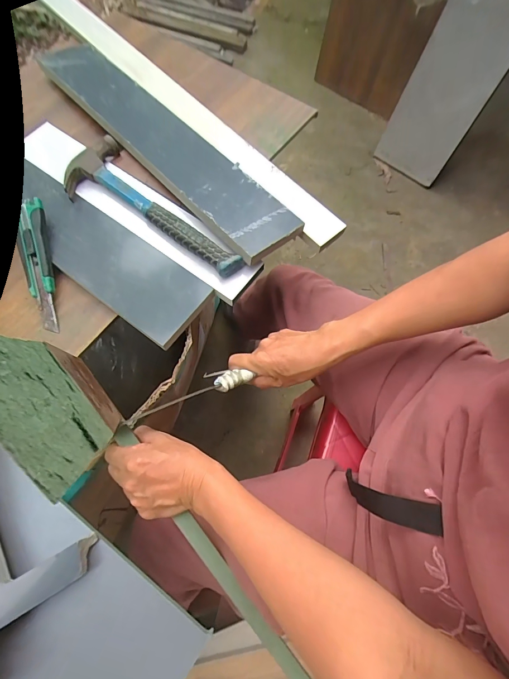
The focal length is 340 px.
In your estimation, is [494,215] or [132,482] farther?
[494,215]

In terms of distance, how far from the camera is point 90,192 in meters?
0.462

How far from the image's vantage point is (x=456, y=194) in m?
1.395

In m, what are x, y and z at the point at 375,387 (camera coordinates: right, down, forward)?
(0.153, 0.061, 0.427)

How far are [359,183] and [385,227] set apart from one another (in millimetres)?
230

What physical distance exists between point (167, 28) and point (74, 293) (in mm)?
2217

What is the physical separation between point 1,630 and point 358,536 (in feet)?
1.087

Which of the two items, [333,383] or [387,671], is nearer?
[387,671]

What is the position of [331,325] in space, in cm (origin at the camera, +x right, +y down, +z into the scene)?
(8.7, -1.6, 38.0)

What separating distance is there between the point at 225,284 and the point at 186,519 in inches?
10.65

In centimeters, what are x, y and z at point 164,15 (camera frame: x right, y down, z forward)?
(-48.4, -173.5, 180.6)

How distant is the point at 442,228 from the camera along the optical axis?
1.273 meters

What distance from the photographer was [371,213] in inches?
50.69

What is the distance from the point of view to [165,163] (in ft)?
1.508

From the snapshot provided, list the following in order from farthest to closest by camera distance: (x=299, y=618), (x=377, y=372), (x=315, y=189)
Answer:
(x=315, y=189) → (x=377, y=372) → (x=299, y=618)

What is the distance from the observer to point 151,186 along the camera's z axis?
47.0 cm

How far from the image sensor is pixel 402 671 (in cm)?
18.4

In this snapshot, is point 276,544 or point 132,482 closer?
point 276,544

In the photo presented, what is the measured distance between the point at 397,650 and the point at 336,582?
0.048 m

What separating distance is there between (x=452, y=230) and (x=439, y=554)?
1313 mm

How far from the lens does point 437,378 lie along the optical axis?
1.217 ft

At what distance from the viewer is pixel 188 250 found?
420 millimetres

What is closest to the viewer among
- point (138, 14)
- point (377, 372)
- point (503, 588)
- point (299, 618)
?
point (503, 588)
